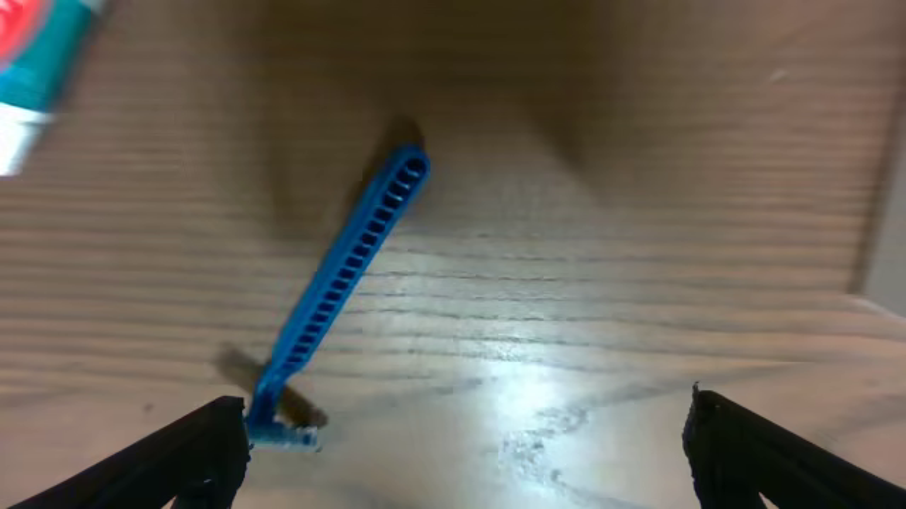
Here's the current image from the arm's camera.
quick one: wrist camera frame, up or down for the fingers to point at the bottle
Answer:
up
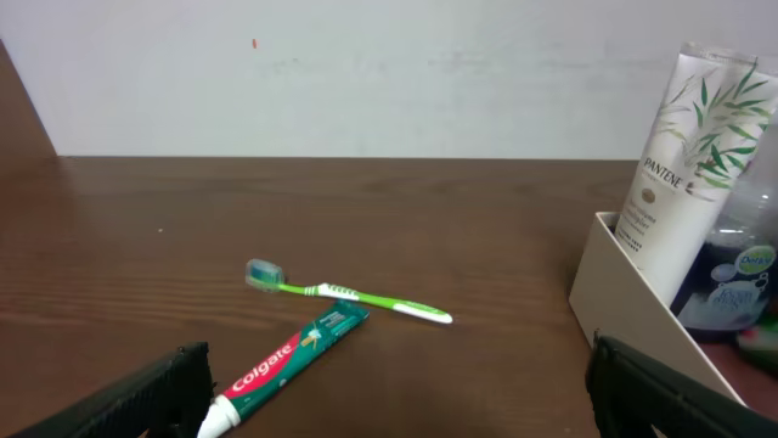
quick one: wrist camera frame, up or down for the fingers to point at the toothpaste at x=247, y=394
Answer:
down
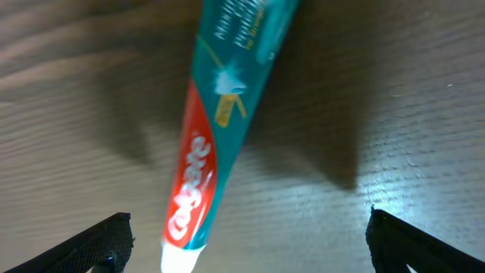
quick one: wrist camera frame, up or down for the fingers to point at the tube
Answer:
up
